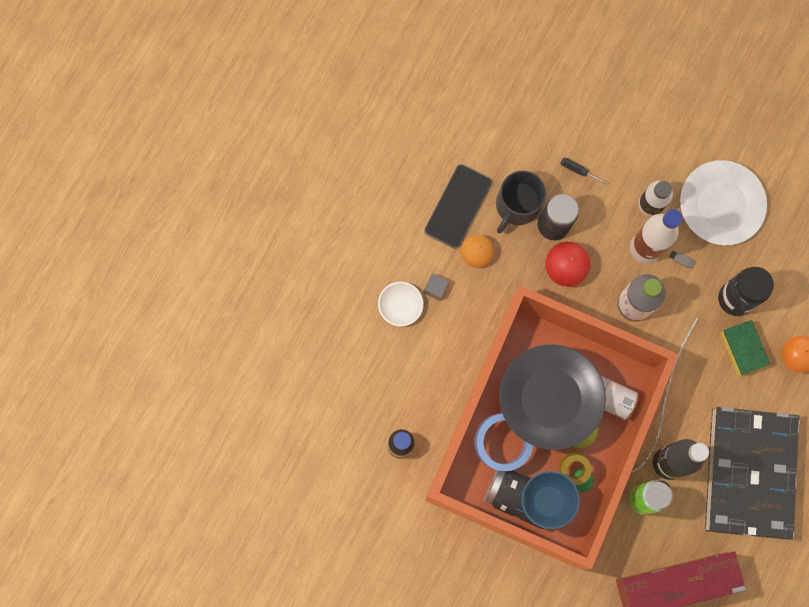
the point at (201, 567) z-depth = 2.6 metres
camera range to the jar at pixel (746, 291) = 2.6 metres
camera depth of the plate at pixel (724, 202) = 2.7 metres
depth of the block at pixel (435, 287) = 2.7 metres
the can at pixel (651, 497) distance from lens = 2.5 metres
